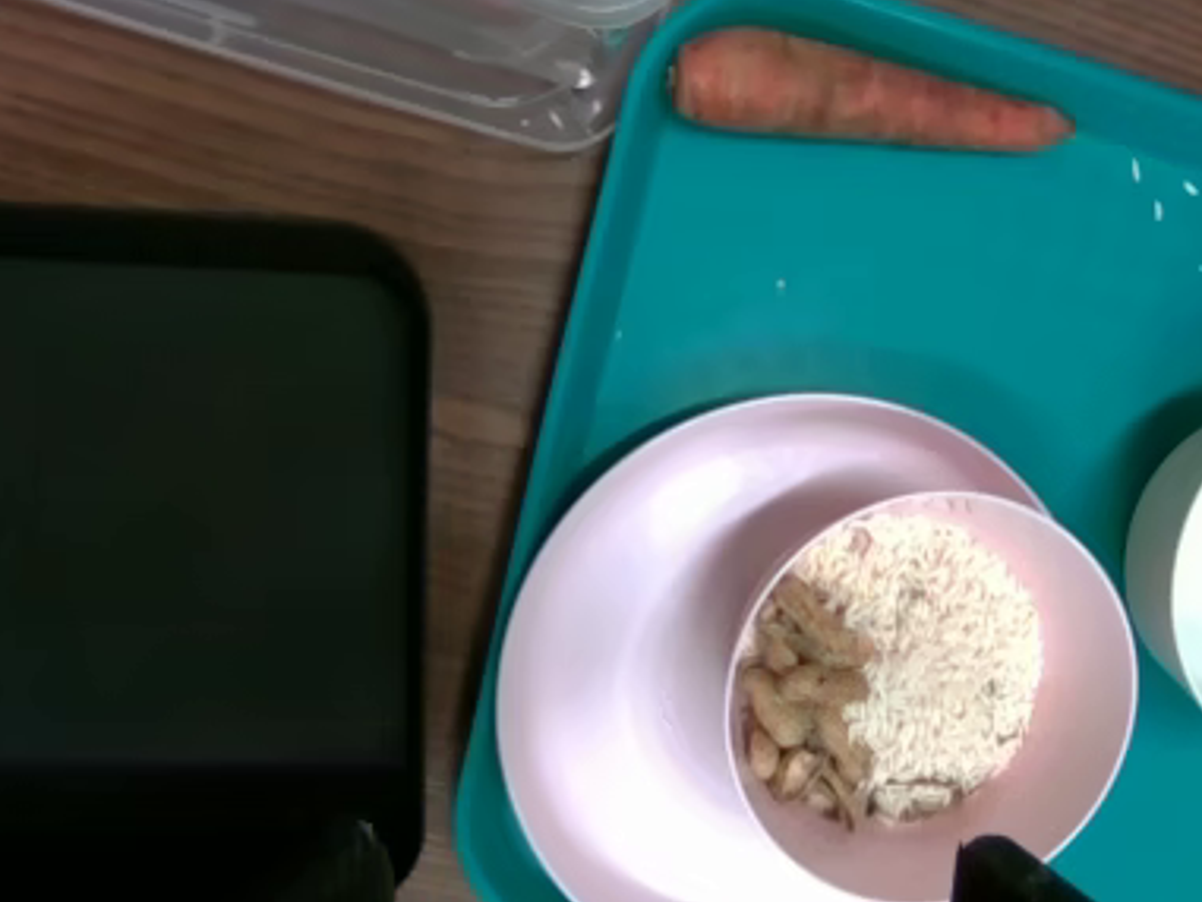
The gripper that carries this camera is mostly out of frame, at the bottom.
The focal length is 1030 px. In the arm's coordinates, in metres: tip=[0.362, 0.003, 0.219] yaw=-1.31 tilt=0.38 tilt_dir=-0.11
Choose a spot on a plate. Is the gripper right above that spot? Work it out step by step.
Plate: pixel (660, 553)
Where the gripper would land: (569, 558)
Gap right in the image ≈ 0.028 m
Gap up in the image ≈ 0.000 m
Image right, in the arm's axes = (cos(yaw), sin(yaw)) = (cos(-1.31), sin(-1.31)) = (0.258, -0.966)
Image up, in the arm's axes = (-sin(yaw), cos(yaw)) = (0.966, 0.258)
Move = gap right × image right + gap up × image up = 0.028 × (0.258, -0.966) + 0.000 × (0.966, 0.258) = (0.007, -0.027) m
Target = tip + move = (0.362, 0.003) + (0.007, -0.027) = (0.369, -0.024) m
Length of the move = √(0.007² + (-0.027)²) = 0.028 m
Lined up (within 0.02 m)? 0.028 ≥ 0.02, so no
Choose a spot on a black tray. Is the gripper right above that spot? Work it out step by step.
Black tray: pixel (45, 427)
Where the gripper would land: (569, 558)
Gap right in the image ≈ -0.148 m
Gap up in the image ≈ 0.035 m
Image right, in the arm's axes = (cos(yaw), sin(yaw)) = (cos(-1.31), sin(-1.31)) = (0.258, -0.966)
Image up, in the arm's axes = (-sin(yaw), cos(yaw)) = (0.966, 0.258)
Move = gap right × image right + gap up × image up = -0.148 × (0.258, -0.966) + 0.035 × (0.966, 0.258) = (-0.004, 0.152) m
Target = tip + move = (0.362, 0.003) + (-0.004, 0.152) = (0.358, 0.155) m
Length of the move = √((-0.004)² + 0.152²) = 0.152 m
Lined up (within 0.02 m)? 0.152 ≥ 0.02, so no
